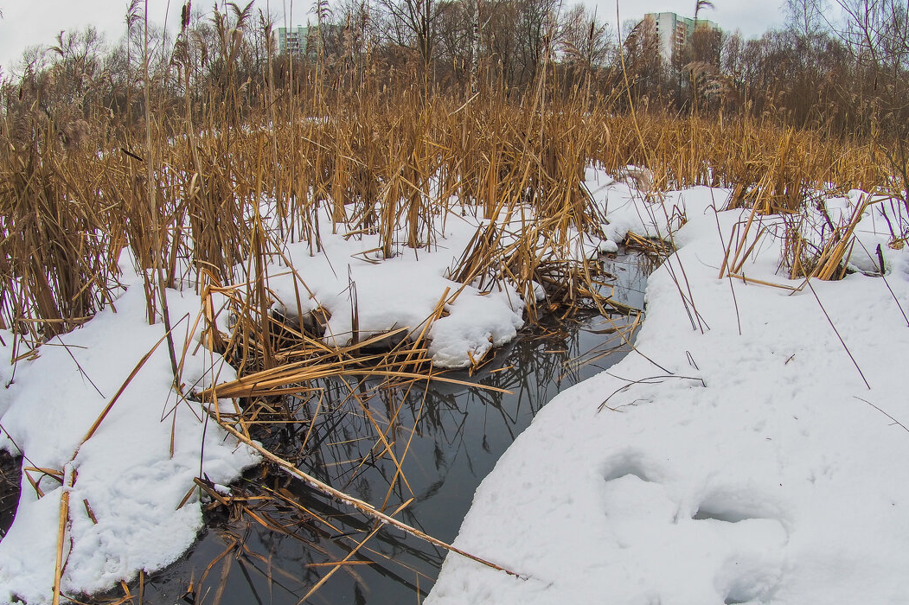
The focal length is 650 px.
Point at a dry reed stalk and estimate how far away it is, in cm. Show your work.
Pixel: (356, 500)
Endpoints: (221, 424), (524, 577)
Span in the image = √((524 − 221)² + (577 − 424)²) = 339 px
Actual span ≈ 114.9 cm
Depth = focal length × actual span / span in the image = 650 × 114.9 / 339 = 220.3 cm
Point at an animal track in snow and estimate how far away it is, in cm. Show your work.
Pixel: (737, 506)
Endpoints: (700, 505), (781, 507)
Span in the image = √((781 − 700)² + (507 − 505)²) = 81 px
Actual span ≈ 27.2 cm
Depth = focal length × actual span / span in the image = 650 × 27.2 / 81 = 218.3 cm
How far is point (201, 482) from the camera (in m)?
2.358
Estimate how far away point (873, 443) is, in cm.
228.1
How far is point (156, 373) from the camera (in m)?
2.647
